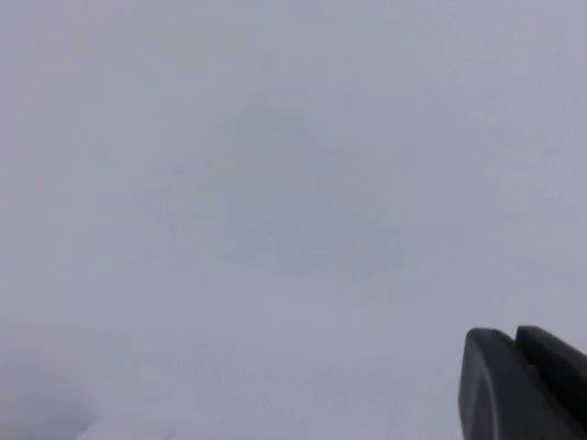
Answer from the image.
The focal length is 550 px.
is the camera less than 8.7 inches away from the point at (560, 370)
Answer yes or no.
yes
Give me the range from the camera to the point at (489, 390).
3.6 inches
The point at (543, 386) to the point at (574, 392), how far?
0.2 inches
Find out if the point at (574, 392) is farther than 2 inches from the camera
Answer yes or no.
yes
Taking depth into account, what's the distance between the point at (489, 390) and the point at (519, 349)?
0.5 inches
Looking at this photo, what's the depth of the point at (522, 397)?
3.3 inches
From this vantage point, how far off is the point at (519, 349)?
3.9 inches
